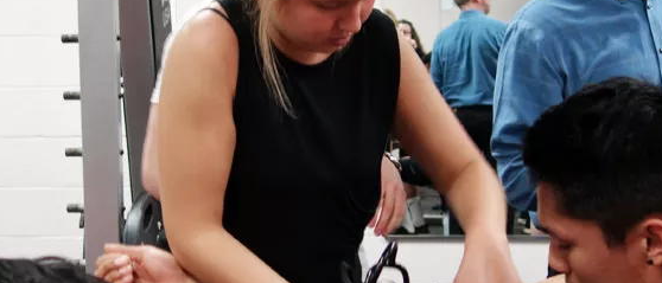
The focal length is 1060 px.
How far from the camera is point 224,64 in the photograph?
1.16 m

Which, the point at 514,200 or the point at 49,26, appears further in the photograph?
the point at 49,26

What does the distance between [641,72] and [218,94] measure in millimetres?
856

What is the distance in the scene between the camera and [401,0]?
8.32m

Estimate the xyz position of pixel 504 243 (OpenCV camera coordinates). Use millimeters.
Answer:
(198, 117, 1220)

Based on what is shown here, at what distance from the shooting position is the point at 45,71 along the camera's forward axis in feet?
13.4

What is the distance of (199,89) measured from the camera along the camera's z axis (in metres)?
1.15

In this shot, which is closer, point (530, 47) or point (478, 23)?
point (530, 47)

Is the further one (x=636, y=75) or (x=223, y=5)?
(x=636, y=75)

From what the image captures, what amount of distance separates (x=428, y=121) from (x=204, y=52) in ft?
1.02

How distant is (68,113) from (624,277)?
10.8ft

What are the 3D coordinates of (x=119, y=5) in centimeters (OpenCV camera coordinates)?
(-47, -30, 234)

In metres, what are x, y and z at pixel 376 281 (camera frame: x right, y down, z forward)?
(0.05, 0.15, 1.10)

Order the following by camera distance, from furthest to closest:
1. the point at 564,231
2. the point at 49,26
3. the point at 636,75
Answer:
1. the point at 49,26
2. the point at 636,75
3. the point at 564,231

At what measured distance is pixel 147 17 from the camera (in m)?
2.42

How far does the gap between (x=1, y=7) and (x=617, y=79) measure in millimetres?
3321

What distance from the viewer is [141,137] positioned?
2.52 metres

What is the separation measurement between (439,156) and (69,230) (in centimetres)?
309

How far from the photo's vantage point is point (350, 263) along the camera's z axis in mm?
1339

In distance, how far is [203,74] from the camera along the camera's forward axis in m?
1.15

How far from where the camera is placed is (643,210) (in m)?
1.09

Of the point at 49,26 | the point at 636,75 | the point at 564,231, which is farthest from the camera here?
the point at 49,26

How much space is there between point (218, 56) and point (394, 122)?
0.27 m
